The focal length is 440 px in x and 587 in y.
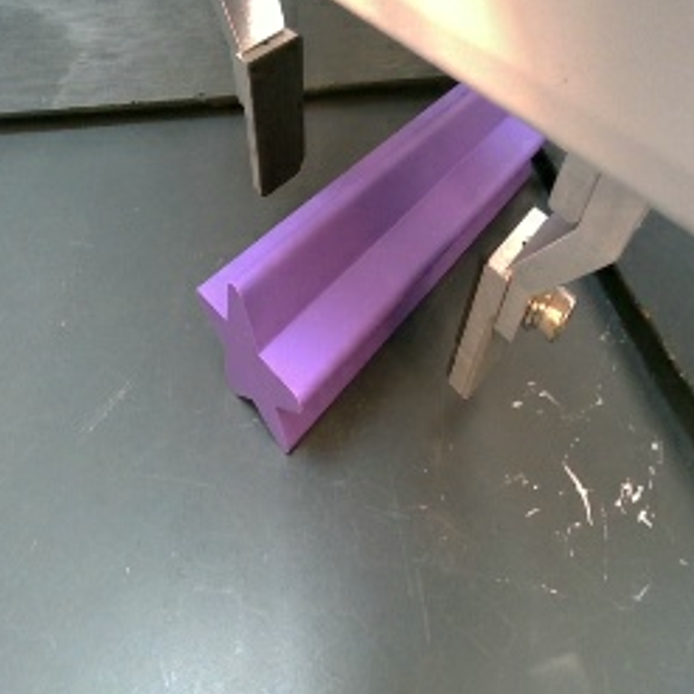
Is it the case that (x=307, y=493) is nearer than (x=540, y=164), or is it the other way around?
(x=307, y=493)

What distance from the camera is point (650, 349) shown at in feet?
0.486

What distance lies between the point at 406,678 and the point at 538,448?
0.208 ft

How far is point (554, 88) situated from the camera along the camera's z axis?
6.6cm

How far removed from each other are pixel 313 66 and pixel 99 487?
180 millimetres

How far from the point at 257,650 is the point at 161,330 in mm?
87

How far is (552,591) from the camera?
0.111 m

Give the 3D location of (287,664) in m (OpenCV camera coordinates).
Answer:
(-0.014, 0.055, 0.100)

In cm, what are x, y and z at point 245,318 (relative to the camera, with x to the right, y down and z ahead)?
(-2.5, -0.5, 10.8)

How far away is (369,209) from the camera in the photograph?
0.450ft

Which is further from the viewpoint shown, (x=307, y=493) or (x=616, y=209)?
(x=307, y=493)

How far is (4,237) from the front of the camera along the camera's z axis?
0.569 feet

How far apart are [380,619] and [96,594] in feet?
0.230

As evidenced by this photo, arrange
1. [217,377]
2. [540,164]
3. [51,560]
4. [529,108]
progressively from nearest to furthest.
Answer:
1. [529,108]
2. [51,560]
3. [217,377]
4. [540,164]

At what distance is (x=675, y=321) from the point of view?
14.0 centimetres

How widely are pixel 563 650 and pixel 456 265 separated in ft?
0.330

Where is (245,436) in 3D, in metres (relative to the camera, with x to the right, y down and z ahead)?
(-0.030, 0.020, 0.130)

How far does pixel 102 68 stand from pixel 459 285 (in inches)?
7.43

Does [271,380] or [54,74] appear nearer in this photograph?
[271,380]

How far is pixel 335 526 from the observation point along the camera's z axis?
11.7 centimetres

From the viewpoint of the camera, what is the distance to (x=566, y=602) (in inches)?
4.30

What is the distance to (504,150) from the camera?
16.1 centimetres

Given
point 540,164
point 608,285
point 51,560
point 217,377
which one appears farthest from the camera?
point 540,164
